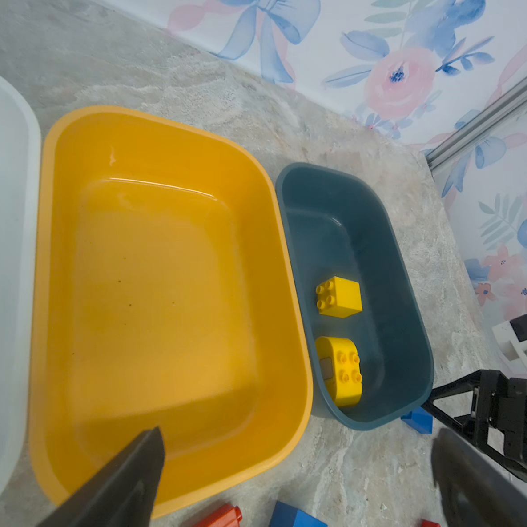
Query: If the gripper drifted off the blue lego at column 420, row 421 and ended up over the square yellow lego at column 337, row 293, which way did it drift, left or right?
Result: Left.
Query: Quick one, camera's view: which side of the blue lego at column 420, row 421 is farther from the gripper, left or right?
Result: Right.
